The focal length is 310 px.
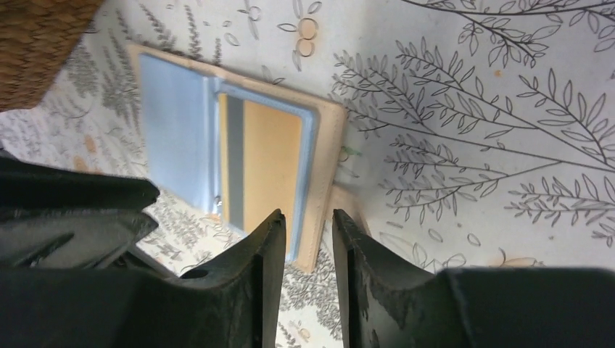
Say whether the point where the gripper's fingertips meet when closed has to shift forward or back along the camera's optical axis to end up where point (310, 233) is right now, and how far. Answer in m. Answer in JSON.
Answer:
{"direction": "forward", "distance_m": 0.028}

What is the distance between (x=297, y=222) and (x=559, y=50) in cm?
13.2

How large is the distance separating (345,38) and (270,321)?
0.11m

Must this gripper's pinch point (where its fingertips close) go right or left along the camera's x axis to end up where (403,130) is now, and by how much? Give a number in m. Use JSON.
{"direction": "right", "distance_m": 0.040}

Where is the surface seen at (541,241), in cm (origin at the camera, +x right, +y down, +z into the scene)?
(8.7, 2.4, 11.7)

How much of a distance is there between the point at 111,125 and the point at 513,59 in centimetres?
29.0

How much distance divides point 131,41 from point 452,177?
21.9 cm

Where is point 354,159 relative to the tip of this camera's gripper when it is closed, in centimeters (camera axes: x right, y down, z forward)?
(2.2, -2.7, 0.0)

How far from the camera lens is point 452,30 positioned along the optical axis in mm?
110

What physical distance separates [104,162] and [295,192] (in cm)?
23.3

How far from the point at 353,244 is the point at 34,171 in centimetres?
16.8

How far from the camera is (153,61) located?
7.86 inches

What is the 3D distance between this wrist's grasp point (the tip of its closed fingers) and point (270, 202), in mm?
39

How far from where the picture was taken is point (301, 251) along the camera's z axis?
0.19m

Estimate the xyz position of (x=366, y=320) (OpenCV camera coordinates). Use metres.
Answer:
(0.011, 0.029, 0.064)

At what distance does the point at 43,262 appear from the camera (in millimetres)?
145

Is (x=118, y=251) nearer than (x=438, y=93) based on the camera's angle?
No

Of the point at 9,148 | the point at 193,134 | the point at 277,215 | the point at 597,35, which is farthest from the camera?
the point at 9,148

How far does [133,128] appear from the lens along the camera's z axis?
0.25 m

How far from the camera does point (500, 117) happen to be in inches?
4.37

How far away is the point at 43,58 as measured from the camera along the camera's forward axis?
0.25 m

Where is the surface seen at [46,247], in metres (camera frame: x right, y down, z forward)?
(-0.121, 0.032, 0.142)

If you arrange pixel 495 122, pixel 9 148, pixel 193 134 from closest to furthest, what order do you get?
pixel 495 122
pixel 193 134
pixel 9 148

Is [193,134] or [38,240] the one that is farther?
[193,134]

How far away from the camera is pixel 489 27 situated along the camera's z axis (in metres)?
0.10

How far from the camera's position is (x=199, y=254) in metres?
0.26

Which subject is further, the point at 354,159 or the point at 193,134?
the point at 193,134
